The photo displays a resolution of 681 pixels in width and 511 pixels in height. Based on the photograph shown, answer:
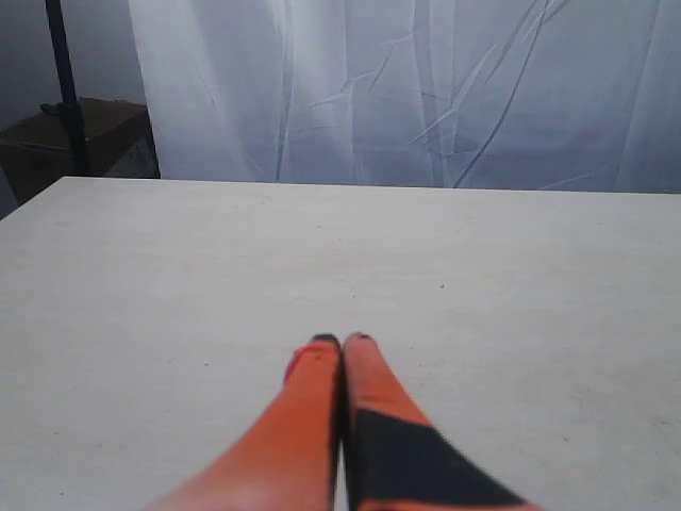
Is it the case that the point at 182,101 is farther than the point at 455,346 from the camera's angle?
Yes

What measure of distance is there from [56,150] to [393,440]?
82.4cm

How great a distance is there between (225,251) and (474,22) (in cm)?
44.4

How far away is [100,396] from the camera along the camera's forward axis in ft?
1.20

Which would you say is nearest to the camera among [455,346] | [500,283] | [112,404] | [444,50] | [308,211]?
[112,404]

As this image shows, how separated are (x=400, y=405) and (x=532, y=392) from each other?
320 millimetres

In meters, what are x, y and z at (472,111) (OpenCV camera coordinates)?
(0.190, -0.171, 0.745)

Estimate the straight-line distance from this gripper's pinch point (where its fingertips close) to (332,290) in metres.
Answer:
0.36

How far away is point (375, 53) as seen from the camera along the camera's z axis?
2.352 feet

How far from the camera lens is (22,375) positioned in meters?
0.38

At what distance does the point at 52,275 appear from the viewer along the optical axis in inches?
19.61

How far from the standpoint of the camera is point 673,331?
0.43m

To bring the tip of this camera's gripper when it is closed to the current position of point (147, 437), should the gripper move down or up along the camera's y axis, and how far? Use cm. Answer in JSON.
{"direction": "down", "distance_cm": 9.8}

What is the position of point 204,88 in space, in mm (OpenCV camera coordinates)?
(-187, -200, 737)

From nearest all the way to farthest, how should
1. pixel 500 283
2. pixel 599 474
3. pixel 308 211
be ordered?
pixel 599 474 < pixel 500 283 < pixel 308 211

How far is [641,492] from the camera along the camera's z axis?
0.30 meters

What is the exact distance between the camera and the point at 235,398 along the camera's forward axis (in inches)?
14.24

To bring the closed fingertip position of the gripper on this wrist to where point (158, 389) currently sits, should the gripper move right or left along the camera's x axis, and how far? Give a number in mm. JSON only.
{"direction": "left", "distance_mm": 128}

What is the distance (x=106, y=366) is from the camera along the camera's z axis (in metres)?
0.39

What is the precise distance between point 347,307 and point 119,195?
1.206 ft

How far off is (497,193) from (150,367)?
46.4cm

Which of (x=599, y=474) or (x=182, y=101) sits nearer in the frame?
(x=599, y=474)

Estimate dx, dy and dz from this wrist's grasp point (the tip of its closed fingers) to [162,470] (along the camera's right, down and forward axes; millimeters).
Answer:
(-106, 109, 193)

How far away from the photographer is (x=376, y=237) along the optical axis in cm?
56.2

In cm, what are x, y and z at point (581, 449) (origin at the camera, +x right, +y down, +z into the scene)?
(15.0, 13.4, 32.6)

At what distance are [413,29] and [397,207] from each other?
0.25 meters
